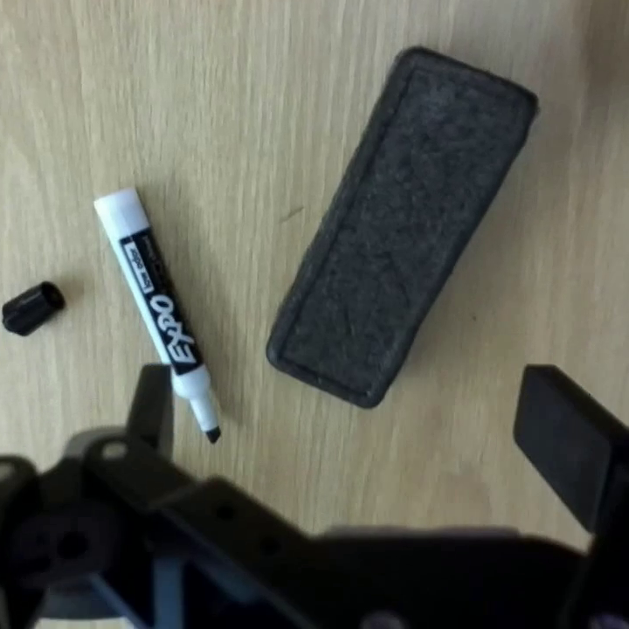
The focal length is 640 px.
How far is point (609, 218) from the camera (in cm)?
23.0
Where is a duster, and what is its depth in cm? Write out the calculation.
Location: (400, 231)
Endpoints: (324, 391), (475, 68)
Size in pixels = sqrt((475 - 324)^2 + (391 - 68)^2) = 357 px
Physical size: about 11.9 cm
Depth = focal length * physical size / size in pixels = 640 * 11.9 / 357 = 21.3 cm
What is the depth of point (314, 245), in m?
0.23
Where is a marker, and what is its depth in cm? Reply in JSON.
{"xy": [158, 301], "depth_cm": 26.8}
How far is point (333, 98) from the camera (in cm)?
24.3
